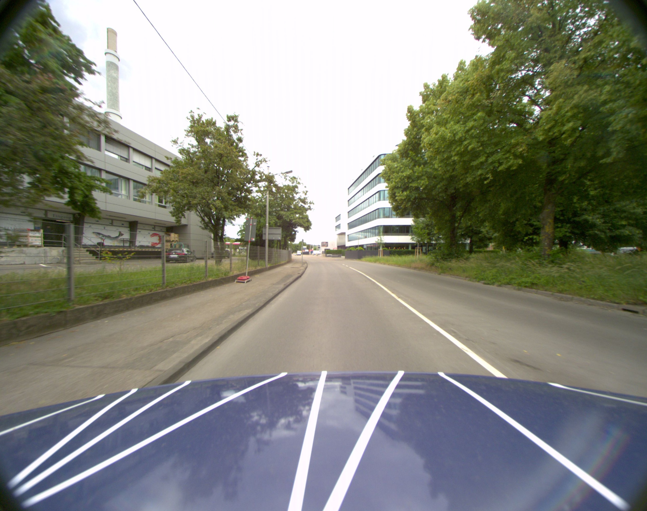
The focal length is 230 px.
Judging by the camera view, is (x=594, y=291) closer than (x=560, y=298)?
Yes

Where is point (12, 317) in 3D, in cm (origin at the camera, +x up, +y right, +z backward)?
(-102, -534, -389)

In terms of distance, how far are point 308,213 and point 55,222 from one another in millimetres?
26544

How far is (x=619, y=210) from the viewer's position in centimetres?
1513

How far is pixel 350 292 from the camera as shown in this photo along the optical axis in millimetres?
10777

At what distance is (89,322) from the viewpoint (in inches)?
182

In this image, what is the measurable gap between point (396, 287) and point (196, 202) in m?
11.0

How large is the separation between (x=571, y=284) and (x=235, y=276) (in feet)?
46.9

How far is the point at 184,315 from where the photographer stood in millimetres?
6079

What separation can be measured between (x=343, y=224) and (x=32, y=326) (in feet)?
251

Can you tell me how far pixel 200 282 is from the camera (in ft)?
30.3

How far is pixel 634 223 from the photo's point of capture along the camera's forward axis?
15405 millimetres

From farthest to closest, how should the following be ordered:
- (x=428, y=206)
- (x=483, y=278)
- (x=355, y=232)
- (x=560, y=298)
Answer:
(x=355, y=232) → (x=428, y=206) → (x=483, y=278) → (x=560, y=298)

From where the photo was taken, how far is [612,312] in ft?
21.0

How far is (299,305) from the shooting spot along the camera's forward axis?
800 centimetres

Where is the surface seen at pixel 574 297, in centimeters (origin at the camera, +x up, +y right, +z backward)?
(-130, 835, -758)

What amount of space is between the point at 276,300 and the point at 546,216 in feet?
41.8

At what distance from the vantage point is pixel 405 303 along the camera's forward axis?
804cm

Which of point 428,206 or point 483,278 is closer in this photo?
point 483,278

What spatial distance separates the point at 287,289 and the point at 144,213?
21244 mm

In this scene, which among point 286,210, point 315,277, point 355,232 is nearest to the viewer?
point 315,277

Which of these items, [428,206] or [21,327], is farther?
[428,206]

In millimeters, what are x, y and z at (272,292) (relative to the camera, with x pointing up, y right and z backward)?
(-1549, -2314, -10113)
